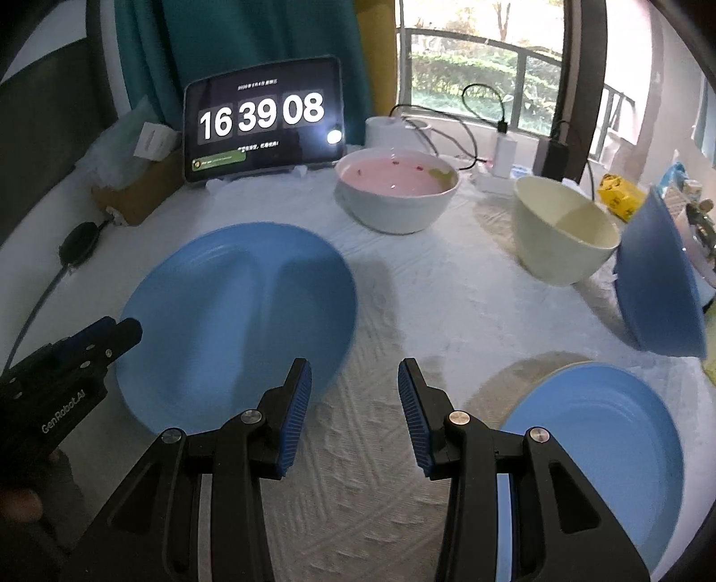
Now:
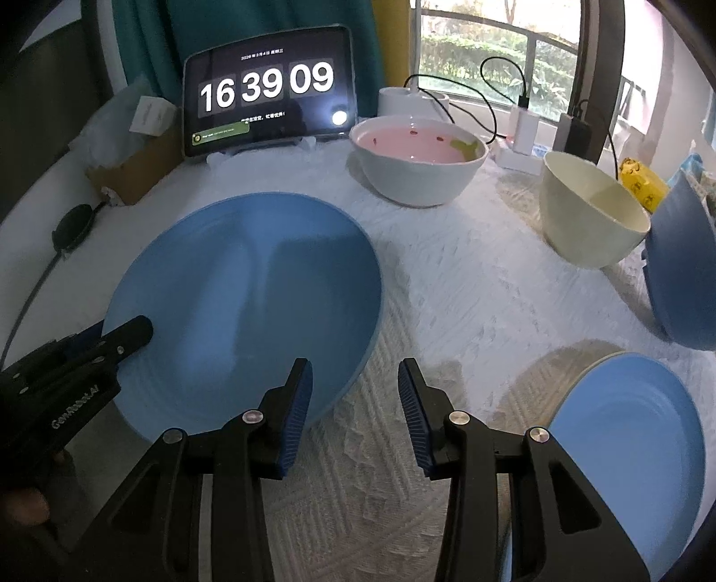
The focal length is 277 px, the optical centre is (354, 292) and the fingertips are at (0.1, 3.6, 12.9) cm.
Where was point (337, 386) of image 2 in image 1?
[319, 391]
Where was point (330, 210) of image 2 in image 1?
[315, 240]
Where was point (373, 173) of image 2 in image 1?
[356, 204]
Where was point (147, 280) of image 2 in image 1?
[153, 299]
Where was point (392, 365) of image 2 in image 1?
[366, 374]
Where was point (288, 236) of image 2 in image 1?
[279, 262]
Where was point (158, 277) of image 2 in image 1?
[163, 296]
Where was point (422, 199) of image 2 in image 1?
[400, 227]
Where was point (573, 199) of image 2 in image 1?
[539, 223]
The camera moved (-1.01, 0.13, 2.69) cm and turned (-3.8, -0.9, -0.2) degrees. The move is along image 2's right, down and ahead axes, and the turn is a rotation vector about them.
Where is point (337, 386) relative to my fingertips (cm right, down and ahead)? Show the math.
Match in image 1: (319, 391)
Lens distortion: too large to triangulate
Estimated depth: about 13.2 cm
Right of the camera: about -0.8 cm
Down from the camera: about 4.7 cm
Offset = (right, down, depth) - fingertips = (-0.8, 4.7, 13.2) - (0.1, 3.6, 12.9) = (-0.9, 1.1, 0.3) cm
If I closed now, would that point be between the fingertips? maybe
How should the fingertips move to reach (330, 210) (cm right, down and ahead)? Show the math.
Match in image 1: (315, 240)
Lens distortion: too large to triangulate
Estimated depth: about 18.7 cm
Right of the camera: about -1.7 cm
Down from the camera: about -5.7 cm
Offset = (right, down, depth) - fingertips = (-1.7, -5.7, 18.7) - (0.1, 3.6, 12.9) = (-1.8, -9.3, 5.8) cm
If I closed now, would that point be between the fingertips? no
